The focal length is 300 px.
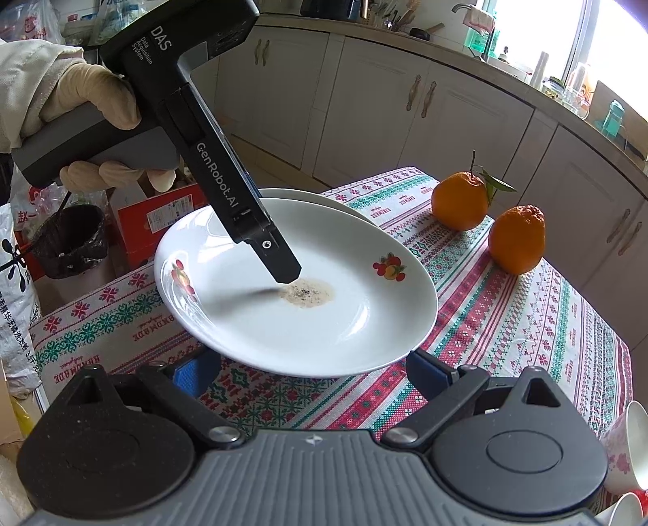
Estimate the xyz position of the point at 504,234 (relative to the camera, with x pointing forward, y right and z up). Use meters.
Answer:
(0.326, 0.241, 0.056)

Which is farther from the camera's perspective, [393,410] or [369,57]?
[369,57]

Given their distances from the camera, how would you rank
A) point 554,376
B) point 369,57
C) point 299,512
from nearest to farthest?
point 299,512 → point 554,376 → point 369,57

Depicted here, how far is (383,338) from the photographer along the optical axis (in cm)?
15.3

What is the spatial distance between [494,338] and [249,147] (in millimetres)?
1616

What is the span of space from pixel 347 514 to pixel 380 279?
163 millimetres

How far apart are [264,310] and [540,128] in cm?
99.6

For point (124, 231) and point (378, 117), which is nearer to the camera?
point (124, 231)

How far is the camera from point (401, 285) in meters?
0.182

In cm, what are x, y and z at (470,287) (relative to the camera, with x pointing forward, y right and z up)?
(30.7, 17.5, -1.0)

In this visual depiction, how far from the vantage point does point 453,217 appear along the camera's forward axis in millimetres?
364

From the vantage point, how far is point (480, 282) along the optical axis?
31.8 centimetres

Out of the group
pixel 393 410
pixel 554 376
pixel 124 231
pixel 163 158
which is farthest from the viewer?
pixel 124 231

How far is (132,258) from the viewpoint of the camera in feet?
2.352

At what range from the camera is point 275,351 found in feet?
0.468

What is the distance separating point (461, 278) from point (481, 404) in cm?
26.5

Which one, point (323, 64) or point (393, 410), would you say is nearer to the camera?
point (393, 410)

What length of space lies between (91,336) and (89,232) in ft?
2.537

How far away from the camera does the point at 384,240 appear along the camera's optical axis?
0.206 metres

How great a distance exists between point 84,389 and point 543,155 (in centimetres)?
108.4

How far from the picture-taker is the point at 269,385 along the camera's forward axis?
0.190 meters

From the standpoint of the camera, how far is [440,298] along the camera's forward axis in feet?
0.930

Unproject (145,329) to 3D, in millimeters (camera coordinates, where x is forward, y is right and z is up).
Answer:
(196, -124, -38)
